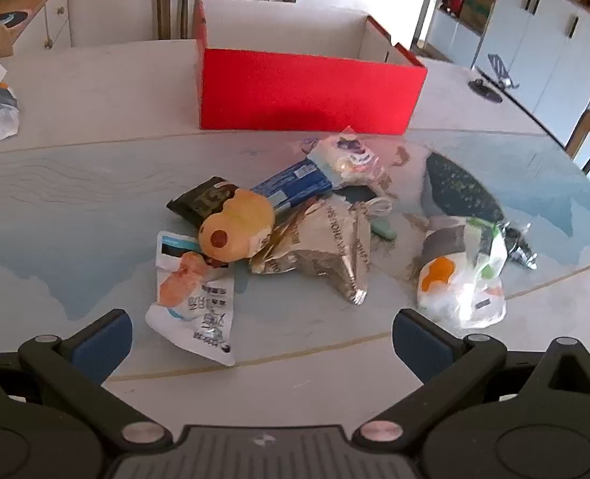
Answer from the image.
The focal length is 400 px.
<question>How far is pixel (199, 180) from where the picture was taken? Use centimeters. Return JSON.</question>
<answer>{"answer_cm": 40.7}</answer>
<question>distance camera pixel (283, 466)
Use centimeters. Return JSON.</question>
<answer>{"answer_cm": 5.4}</answer>
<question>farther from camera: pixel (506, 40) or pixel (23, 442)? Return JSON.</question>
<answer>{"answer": "pixel (506, 40)"}</answer>
